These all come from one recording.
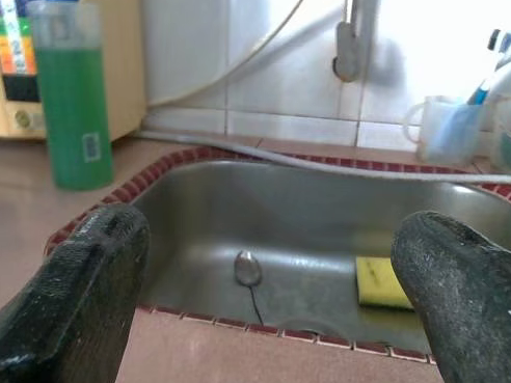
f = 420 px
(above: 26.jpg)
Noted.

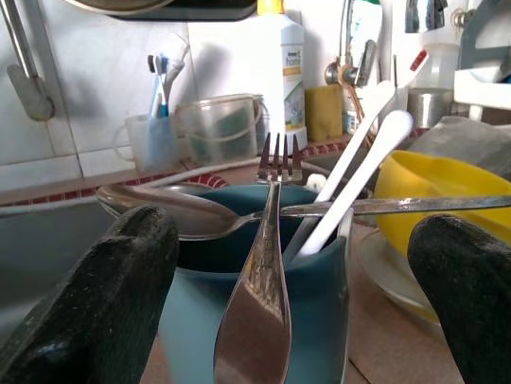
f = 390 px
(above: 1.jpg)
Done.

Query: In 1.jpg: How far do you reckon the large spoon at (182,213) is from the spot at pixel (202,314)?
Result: approx 4.4 cm
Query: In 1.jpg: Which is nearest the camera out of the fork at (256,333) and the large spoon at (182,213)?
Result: Going with the fork.
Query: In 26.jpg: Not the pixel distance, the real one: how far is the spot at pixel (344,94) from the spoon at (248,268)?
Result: It comes to 27.5 cm.
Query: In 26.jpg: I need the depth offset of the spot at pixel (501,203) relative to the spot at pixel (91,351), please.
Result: The spot at pixel (501,203) sits 39.8 cm further back.
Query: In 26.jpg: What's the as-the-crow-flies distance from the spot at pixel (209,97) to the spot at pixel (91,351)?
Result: I get 58.0 cm.
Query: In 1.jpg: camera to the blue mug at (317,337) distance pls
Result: That's 13.6 cm.
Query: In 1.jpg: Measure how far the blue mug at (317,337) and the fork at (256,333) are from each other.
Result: Approximately 5.3 cm.
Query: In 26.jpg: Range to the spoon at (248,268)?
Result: The camera is 56.8 cm from the spoon at (248,268).
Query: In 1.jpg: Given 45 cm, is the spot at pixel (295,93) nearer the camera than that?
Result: no
